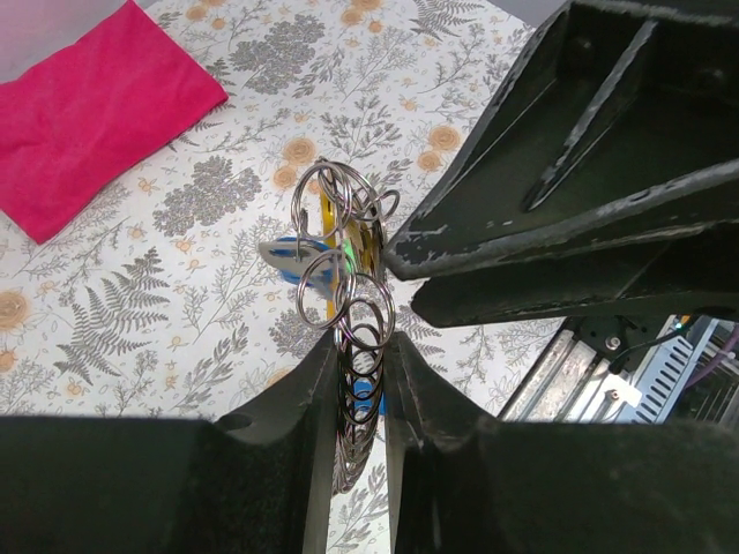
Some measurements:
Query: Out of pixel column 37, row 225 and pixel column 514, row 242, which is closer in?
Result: pixel column 514, row 242
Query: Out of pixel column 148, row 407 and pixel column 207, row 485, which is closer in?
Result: pixel column 207, row 485
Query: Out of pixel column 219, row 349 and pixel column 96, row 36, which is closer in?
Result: pixel column 219, row 349
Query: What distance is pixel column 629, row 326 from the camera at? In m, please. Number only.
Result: 0.473
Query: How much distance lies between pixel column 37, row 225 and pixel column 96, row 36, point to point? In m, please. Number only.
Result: 0.281
